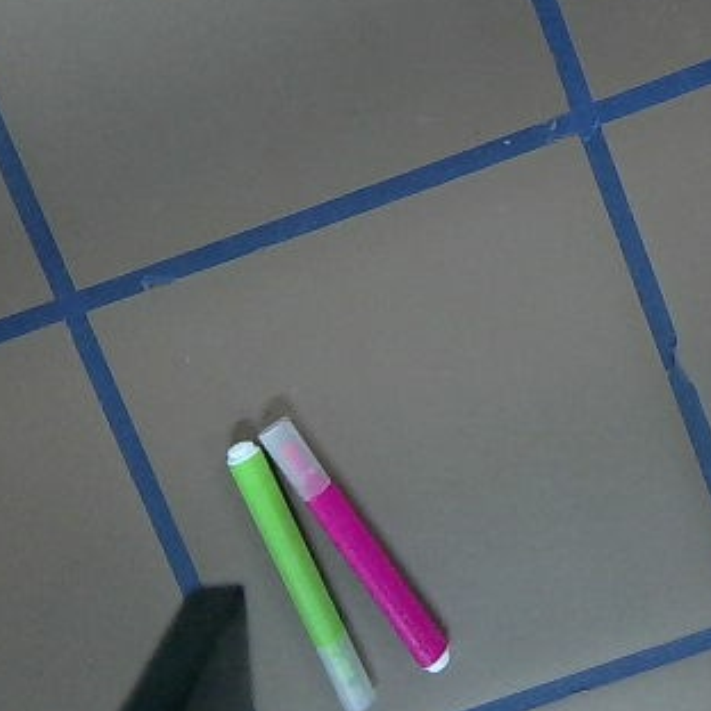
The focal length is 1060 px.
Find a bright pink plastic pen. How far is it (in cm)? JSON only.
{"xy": [372, 564], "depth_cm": 43.4}
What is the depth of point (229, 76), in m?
0.430
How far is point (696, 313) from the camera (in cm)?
42.8
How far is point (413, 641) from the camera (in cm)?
43.2
